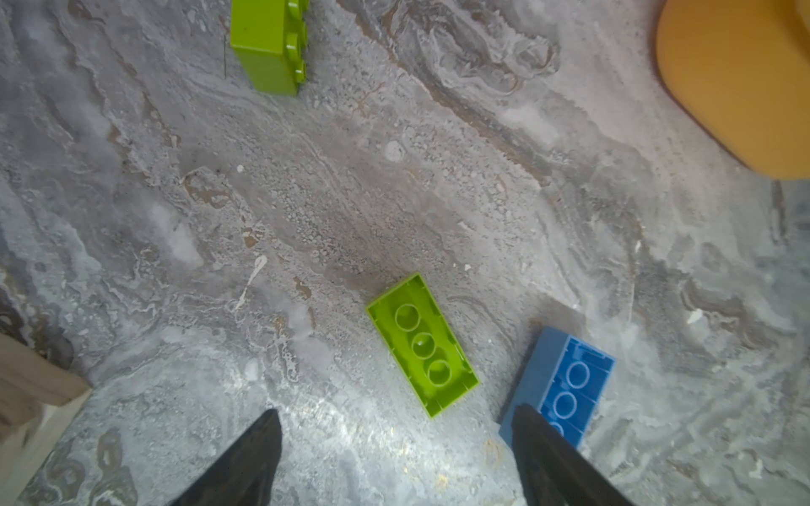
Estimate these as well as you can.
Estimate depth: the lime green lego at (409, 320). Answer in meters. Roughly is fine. 0.14
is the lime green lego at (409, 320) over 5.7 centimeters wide No
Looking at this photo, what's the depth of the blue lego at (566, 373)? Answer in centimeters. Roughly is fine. 14
